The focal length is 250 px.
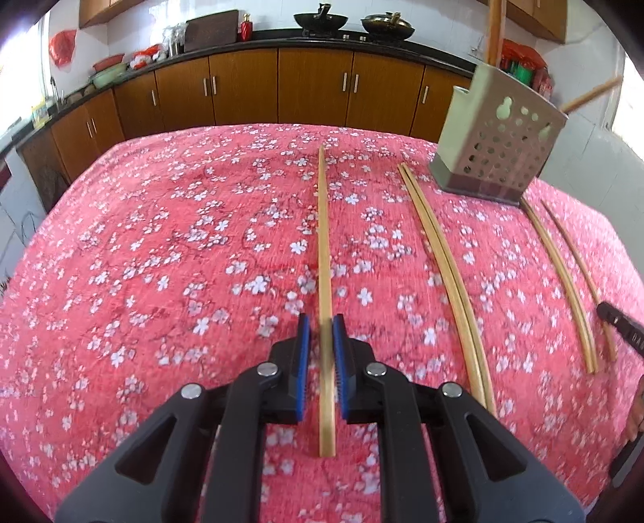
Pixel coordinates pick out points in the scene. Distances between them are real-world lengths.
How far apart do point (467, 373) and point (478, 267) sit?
0.280ft

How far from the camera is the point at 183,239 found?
157 millimetres

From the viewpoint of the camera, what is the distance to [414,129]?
1187 mm

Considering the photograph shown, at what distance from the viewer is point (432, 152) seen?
0.275 metres

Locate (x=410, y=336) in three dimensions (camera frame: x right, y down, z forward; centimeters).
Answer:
(5.0, 4.1, 12.6)

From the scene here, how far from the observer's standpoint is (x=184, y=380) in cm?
10.0

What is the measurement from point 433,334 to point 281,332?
8.5 cm

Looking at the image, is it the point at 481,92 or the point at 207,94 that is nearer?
the point at 481,92

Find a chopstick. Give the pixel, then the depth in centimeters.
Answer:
(324,246), 15.7 centimeters

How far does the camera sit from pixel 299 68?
3.119ft

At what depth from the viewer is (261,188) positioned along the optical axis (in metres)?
0.198

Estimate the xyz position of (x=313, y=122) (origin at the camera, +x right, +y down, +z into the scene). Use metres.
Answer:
(-0.039, -0.765, 1.198)

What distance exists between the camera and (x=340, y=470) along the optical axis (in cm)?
8.1

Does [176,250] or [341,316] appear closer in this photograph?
[341,316]

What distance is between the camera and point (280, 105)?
1116 mm

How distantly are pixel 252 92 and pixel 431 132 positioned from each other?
102.0cm

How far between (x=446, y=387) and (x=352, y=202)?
15.6 cm
